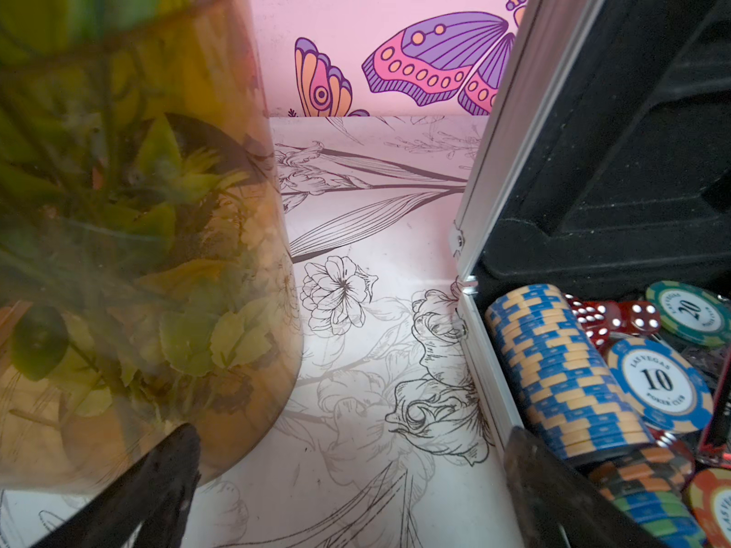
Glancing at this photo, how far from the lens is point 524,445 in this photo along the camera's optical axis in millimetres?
83

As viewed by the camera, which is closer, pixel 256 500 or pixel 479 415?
pixel 256 500

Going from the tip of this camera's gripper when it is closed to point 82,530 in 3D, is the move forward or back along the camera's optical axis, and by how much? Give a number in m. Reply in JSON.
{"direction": "back", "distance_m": 0.037}

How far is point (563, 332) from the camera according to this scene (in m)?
0.142

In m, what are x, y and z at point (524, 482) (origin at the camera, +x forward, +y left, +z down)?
(0.084, -0.042, 0.052)

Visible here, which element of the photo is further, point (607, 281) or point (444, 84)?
point (444, 84)

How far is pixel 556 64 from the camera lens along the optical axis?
3.81 inches

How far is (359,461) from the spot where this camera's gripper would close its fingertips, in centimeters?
7.1

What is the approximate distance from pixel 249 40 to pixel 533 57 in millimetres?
94

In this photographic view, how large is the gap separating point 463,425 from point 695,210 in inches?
6.92

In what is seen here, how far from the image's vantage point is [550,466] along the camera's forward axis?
0.074m

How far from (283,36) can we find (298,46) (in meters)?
0.018

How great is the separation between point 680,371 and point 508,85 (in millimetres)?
145

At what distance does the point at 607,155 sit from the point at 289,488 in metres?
0.205

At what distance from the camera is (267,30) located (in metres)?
0.345

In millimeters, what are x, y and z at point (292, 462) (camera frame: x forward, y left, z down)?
(155, 37, 89)

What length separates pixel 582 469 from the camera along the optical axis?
0.122 meters

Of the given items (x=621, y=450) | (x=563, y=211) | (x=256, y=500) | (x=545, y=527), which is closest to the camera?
(x=545, y=527)

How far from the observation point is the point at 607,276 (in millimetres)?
181

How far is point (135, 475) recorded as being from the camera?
72 millimetres

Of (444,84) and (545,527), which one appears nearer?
(545,527)

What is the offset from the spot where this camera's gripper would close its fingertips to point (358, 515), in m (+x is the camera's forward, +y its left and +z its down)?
(0.046, -0.001, 0.055)

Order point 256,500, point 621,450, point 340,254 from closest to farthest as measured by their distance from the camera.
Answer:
point 621,450 → point 256,500 → point 340,254

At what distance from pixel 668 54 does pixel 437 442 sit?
175 mm

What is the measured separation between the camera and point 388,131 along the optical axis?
35.9cm

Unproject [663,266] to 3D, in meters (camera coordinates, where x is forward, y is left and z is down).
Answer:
(0.181, -0.168, -0.004)

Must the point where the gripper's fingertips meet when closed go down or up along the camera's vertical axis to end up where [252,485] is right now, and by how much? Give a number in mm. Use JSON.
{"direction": "down", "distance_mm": 48}
